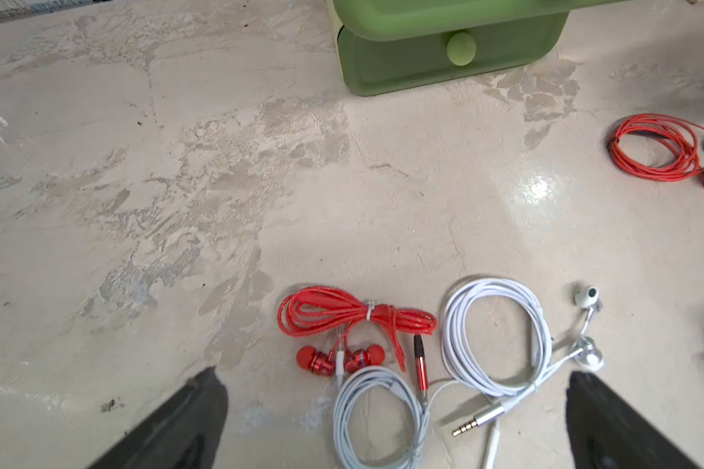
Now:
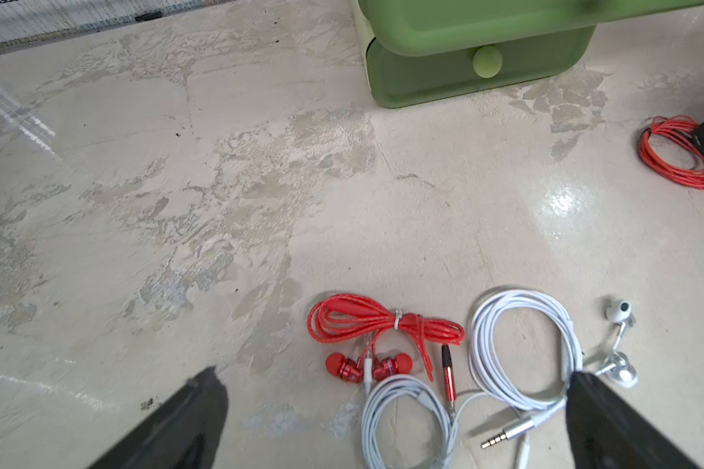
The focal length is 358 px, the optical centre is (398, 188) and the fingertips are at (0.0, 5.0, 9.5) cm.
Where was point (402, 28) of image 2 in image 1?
[368, 11]
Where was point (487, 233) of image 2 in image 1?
[460, 222]
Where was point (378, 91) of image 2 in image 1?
[350, 78]
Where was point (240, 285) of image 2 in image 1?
[207, 280]
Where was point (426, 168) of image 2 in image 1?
[400, 157]
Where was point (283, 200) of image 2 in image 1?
[253, 191]
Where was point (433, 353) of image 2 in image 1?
[405, 343]
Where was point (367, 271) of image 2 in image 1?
[340, 262]
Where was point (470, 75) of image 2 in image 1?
[445, 63]
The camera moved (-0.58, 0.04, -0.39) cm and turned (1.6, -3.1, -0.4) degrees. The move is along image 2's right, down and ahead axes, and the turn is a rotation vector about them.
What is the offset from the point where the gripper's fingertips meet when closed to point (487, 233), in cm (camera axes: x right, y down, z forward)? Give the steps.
In image 1: (460, 222)
Lens distortion: small
Without the rotation = (460, 222) rotated by (-1.6, 3.1, 0.4) degrees = (480, 233)
Parallax in x = 480 - 487 = -7 px, too small to triangulate
Depth by eye ≈ 26.0 cm
Right of the camera ≈ 6.5 cm
Down from the camera ≈ 3.1 cm
From the fingertips = (right, down, depth) - fingertips = (6.5, 3.1, 26.0) - (0.0, 5.0, 9.5) = (6.5, -1.9, 16.5) cm
Is that point where the fingertips would close? no
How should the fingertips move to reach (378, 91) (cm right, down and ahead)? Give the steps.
In image 1: (350, 78)
Lens distortion: small
Without the rotation = (350, 78) rotated by (-1.6, 3.1, 0.4) degrees = (371, 89)
Parallax in x = 371 - 378 = -7 px, too small to triangulate
Depth by eye ≈ 30.5 cm
Right of the camera ≈ -1.7 cm
Down from the camera ≈ -7.7 cm
From the fingertips = (right, down, depth) - fingertips = (-1.7, -7.7, 30.5) - (0.0, 5.0, 9.5) = (-1.7, -12.7, 21.0) cm
Is that point where the fingertips would close? no
